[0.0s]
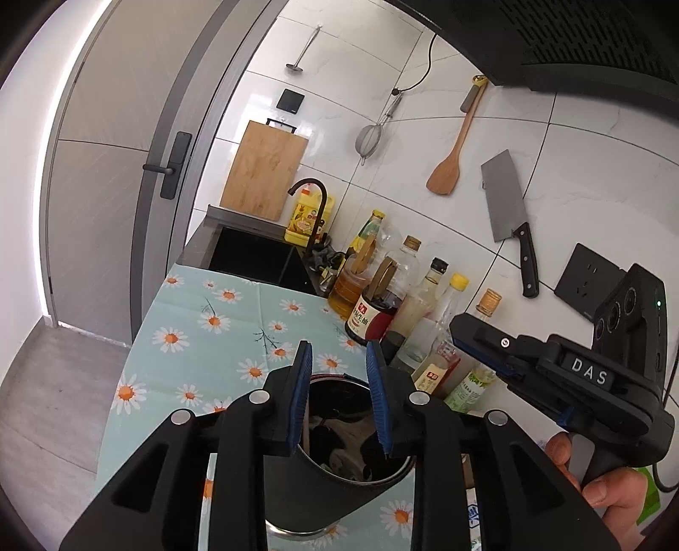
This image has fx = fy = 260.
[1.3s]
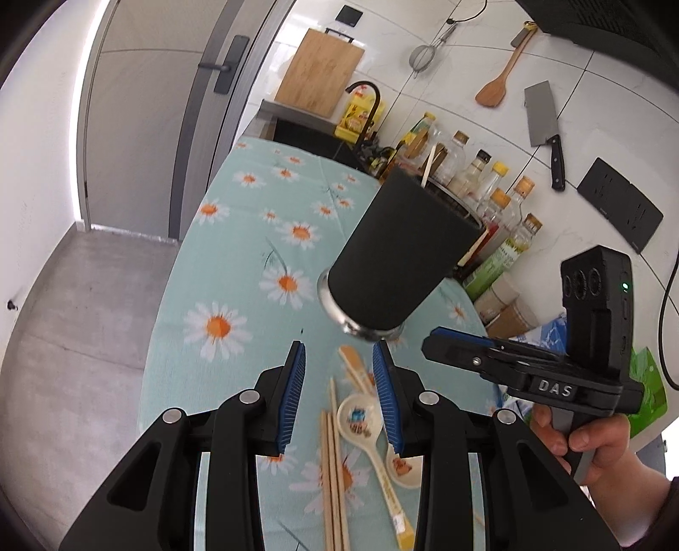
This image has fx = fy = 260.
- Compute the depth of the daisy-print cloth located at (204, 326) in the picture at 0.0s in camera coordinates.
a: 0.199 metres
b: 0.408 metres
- b
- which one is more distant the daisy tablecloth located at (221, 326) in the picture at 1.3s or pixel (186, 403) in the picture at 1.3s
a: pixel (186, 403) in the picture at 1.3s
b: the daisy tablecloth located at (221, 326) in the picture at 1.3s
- b
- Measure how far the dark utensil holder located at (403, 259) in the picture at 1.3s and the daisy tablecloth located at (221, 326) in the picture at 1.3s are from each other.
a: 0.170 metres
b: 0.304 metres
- a
